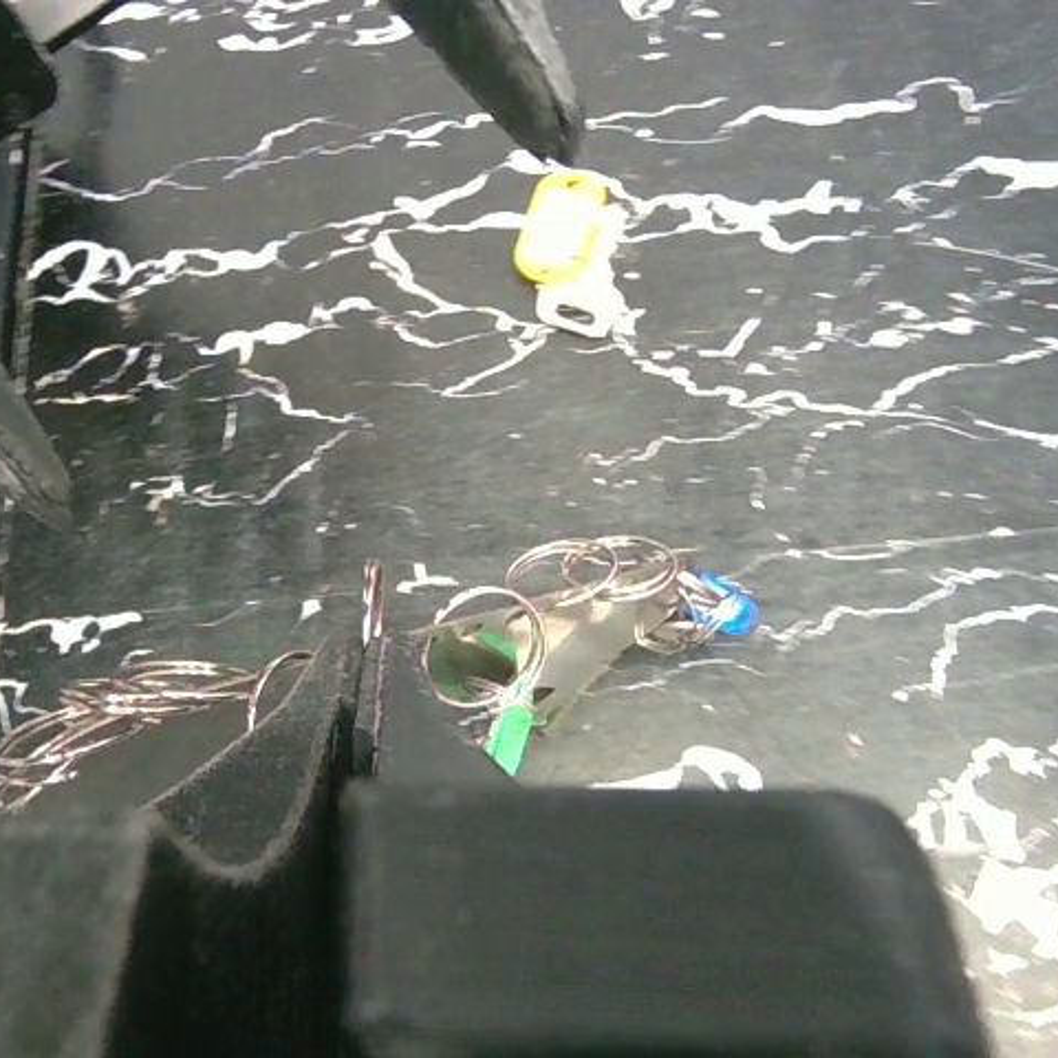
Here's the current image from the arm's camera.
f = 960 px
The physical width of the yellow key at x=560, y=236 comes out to 26 millimetres.
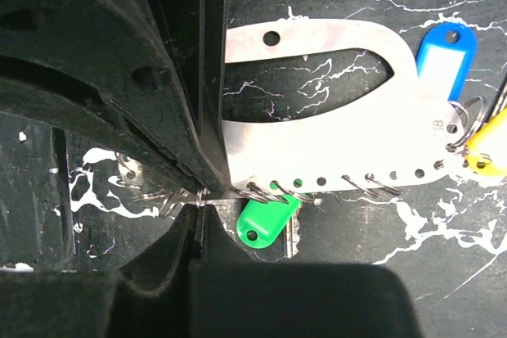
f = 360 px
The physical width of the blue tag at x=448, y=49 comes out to 22 millimetres.
